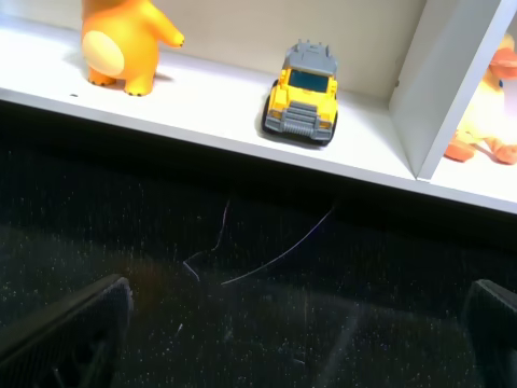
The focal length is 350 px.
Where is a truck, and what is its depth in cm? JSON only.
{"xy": [304, 91], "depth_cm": 27.6}
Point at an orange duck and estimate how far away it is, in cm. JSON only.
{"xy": [124, 43], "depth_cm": 28.9}
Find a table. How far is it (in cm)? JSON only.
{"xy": [262, 268], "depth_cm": 30.1}
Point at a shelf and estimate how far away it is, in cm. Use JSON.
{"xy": [209, 123], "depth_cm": 29.8}
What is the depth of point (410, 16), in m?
0.395
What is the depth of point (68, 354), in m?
0.074
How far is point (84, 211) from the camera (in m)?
0.319
